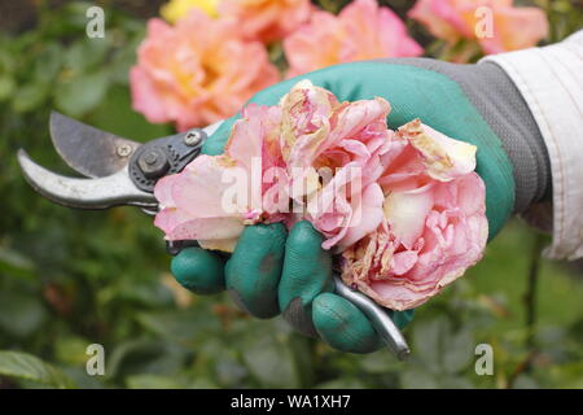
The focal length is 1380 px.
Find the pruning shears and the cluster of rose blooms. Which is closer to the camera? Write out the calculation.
Pruning shears: pixel (135, 186), depth ≈ 67.0 cm
Cluster of rose blooms: pixel (359, 202), depth ≈ 60.4 cm
Compare the depths: 60.4 < 67.0
Closer: cluster of rose blooms
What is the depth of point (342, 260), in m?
0.63
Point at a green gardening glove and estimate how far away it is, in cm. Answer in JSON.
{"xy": [301, 253], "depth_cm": 60.9}
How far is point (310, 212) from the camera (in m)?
0.60
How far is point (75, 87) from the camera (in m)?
0.91
